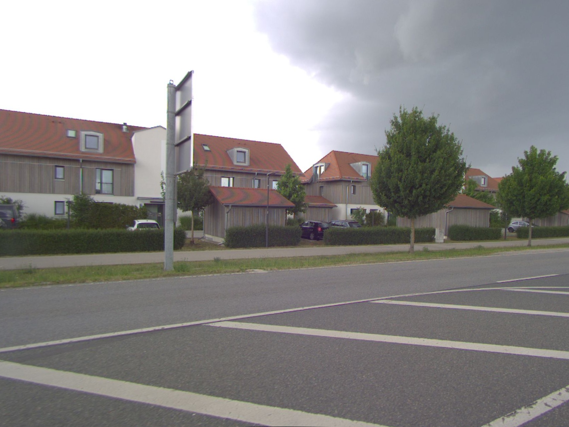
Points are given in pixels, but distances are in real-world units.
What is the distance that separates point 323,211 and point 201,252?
2748 cm

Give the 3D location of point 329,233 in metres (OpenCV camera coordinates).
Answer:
(3.05, 1.28, 23.49)

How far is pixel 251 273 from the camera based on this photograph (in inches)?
342

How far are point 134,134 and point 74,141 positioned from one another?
5.03 metres

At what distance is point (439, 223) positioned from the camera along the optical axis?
31.2 metres

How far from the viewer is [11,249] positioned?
49.9 feet

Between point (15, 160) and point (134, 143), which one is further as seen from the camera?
point (134, 143)

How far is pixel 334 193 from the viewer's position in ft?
146

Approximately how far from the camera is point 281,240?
71.6ft

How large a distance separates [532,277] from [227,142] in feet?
116

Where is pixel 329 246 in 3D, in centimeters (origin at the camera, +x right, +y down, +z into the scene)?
(267, 187, 2071)

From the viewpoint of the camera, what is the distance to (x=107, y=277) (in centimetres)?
811

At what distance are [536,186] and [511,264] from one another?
51.7ft

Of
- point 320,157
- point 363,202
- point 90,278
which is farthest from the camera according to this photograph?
point 320,157

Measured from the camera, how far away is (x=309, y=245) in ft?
68.1

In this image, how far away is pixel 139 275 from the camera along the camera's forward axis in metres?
8.19

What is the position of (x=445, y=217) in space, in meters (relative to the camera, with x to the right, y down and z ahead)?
(14.20, 0.39, 30.76)

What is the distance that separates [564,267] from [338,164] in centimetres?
3552

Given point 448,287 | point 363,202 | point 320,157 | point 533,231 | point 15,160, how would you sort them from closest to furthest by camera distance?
1. point 448,287
2. point 15,160
3. point 533,231
4. point 363,202
5. point 320,157

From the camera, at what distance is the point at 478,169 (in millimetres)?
64260

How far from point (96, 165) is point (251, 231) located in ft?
60.1

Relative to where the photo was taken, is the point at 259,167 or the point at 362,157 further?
the point at 362,157

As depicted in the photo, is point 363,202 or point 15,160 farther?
point 363,202
